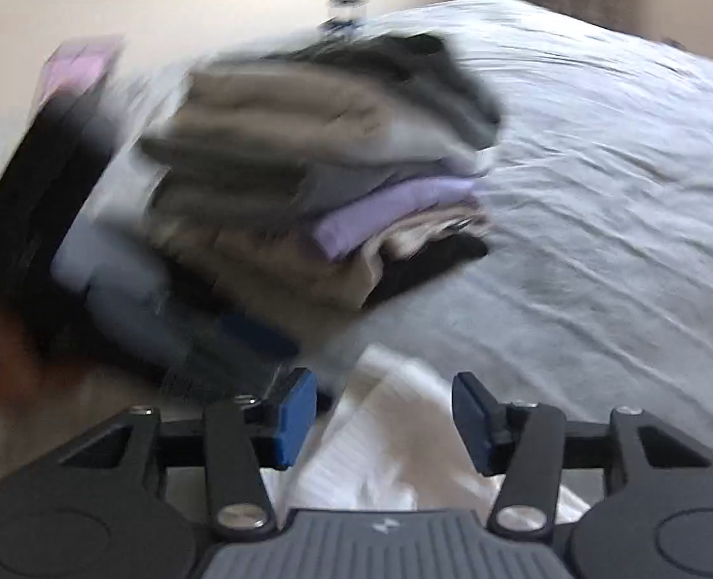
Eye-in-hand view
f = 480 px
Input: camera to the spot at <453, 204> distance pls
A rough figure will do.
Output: 13 in
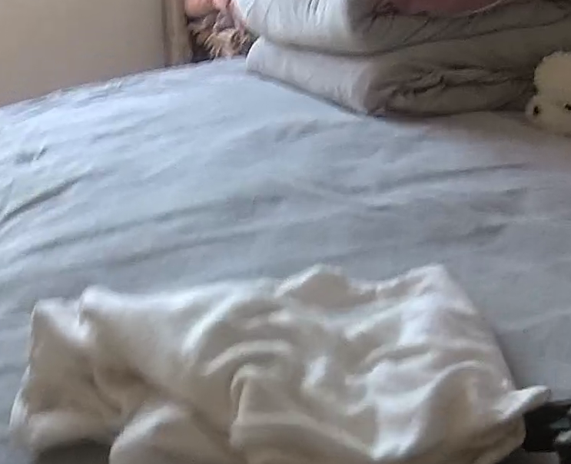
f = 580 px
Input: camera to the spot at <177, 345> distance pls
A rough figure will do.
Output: 8 in
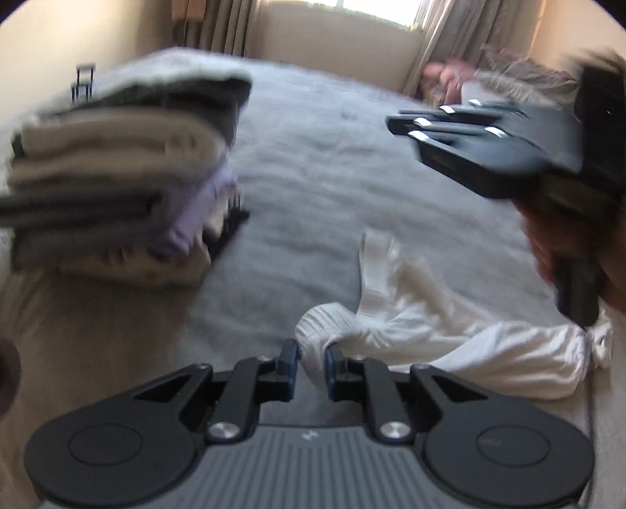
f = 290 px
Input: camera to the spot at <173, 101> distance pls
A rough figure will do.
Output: 6 in
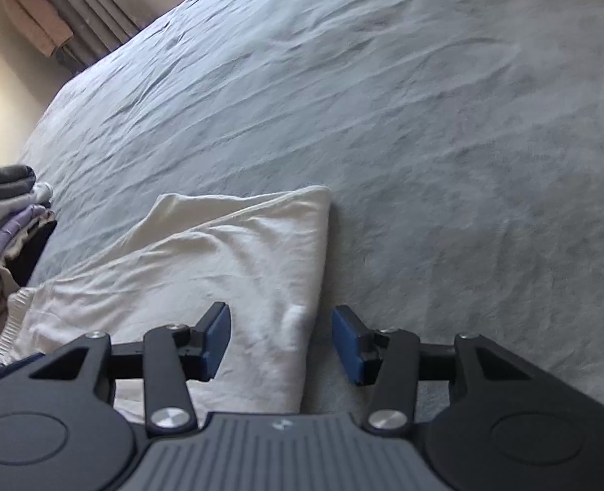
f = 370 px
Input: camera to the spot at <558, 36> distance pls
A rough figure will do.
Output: 7 in
